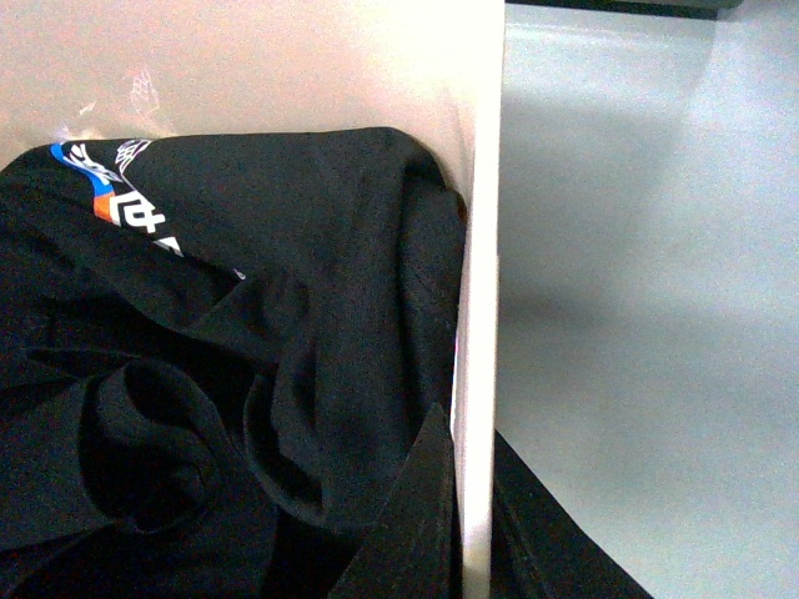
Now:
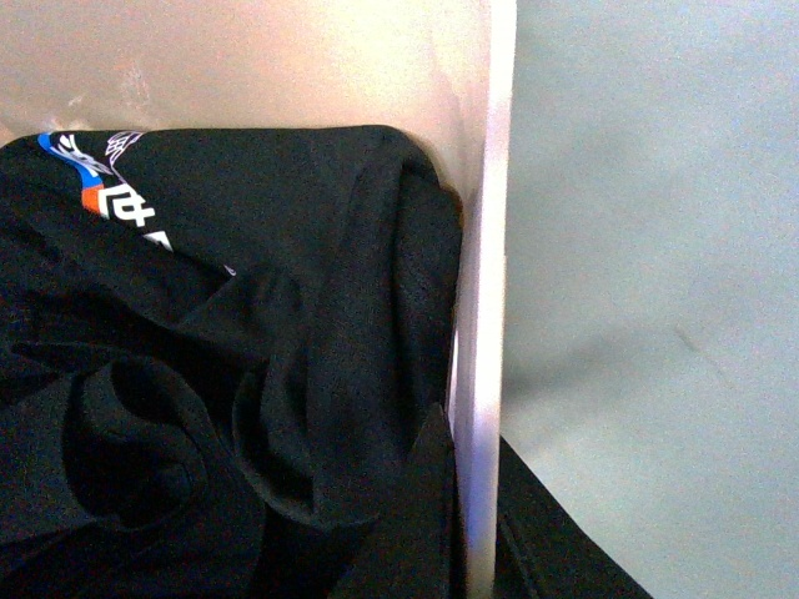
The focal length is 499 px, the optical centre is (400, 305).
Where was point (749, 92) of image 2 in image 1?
[756, 68]
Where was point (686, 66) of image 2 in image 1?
[691, 40]
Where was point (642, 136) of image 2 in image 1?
[645, 113]
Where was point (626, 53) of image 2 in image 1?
[630, 25]
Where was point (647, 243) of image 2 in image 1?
[649, 224]
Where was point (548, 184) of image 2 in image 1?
[549, 162]
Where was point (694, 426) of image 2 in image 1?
[695, 410]
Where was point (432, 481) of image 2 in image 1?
on the gripper
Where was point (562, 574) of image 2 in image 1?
on the gripper
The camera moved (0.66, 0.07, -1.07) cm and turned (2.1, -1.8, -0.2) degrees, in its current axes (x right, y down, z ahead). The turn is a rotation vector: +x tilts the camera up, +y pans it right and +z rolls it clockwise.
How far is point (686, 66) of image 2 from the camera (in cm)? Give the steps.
In image 1: (691, 40)
Lens distortion: small
Without the rotation = (691, 40) rotated by (-2.1, 1.8, 0.2) degrees = (708, 59)
Shift in x = 708 - 686 = 22 px
Pixels from centre = 708 - 400 = 308 px
Depth = (focal length * move right - pixels from centre * move ahead) / shift = (499 * 0.66 - 308 * (-1.07)) / 22 = (329.34 - (-329.56)) / 22 = 658.9 / 22 = 29.9 cm
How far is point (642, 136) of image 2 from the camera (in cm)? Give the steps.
In image 1: (645, 113)
Lens distortion: small
Without the rotation = (645, 113) rotated by (-2.1, 1.8, 0.2) degrees = (662, 132)
Shift in x = 662 - 642 = 20 px
Pixels from centre = 662 - 400 = 262 px
Depth = (focal length * move right - pixels from centre * move ahead) / shift = (499 * 0.66 - 262 * (-1.07)) / 20 = (329.34 - (-280.34)) / 20 = 609.68 / 20 = 30.5 cm
